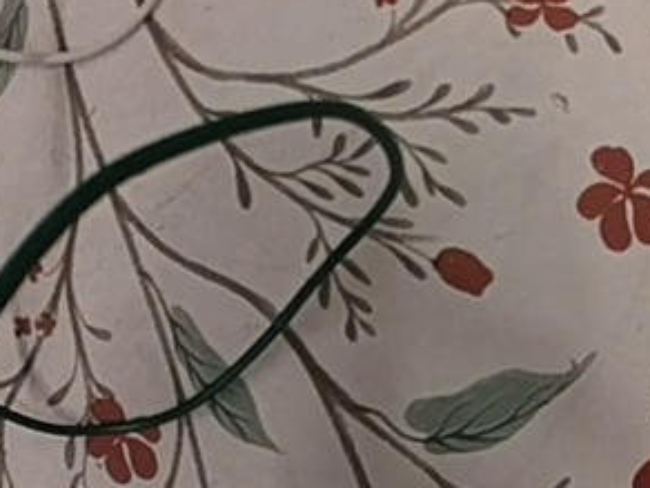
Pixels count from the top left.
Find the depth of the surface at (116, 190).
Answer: Roughly 5.0 inches
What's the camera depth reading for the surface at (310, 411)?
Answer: Roughly 4.9 inches
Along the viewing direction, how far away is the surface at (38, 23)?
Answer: Roughly 5.0 inches
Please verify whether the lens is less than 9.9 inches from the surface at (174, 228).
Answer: Yes
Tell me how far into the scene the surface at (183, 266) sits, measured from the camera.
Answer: Roughly 5.0 inches
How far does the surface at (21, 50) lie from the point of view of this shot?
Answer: Roughly 5.0 inches
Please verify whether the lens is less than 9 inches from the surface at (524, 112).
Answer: Yes
